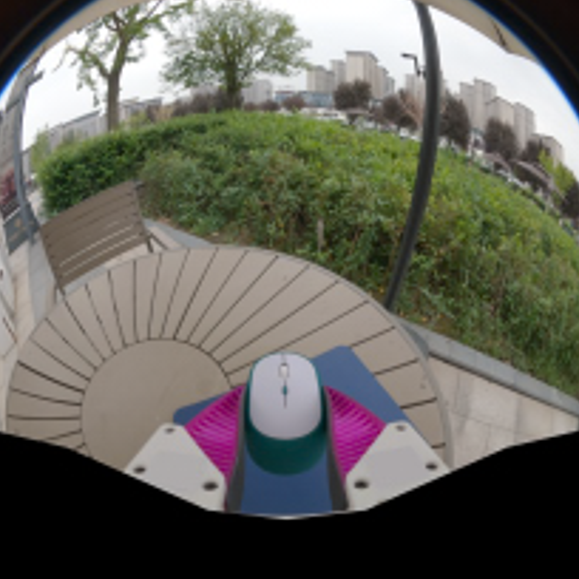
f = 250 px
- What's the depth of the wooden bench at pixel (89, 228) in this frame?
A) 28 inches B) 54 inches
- A)
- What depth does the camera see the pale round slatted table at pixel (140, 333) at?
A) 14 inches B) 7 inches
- A)
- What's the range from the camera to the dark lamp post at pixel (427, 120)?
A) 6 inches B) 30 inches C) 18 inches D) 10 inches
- C)
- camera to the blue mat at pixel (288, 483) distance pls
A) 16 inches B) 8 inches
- B)
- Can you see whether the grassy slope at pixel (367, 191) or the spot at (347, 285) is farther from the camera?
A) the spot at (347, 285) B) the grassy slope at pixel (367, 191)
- B)
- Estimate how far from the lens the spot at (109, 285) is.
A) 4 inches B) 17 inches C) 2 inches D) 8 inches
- B)
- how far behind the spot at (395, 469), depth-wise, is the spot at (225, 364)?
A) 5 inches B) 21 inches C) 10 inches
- C)
